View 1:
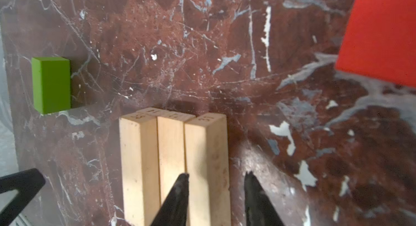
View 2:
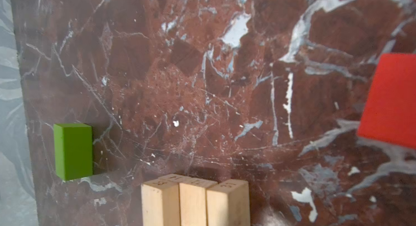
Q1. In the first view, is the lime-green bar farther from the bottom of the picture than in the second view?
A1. Yes.

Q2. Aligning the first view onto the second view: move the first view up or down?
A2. Down.

